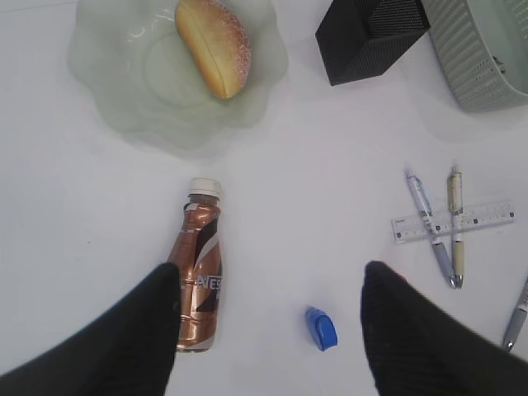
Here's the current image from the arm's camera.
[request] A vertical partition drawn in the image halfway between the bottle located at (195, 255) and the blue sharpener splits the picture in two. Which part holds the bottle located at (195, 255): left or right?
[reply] left
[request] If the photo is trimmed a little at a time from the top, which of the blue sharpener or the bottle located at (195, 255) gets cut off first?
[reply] the bottle
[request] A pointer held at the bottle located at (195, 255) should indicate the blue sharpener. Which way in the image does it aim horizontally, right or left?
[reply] right
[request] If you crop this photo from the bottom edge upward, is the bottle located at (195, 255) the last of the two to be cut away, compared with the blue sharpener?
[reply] yes
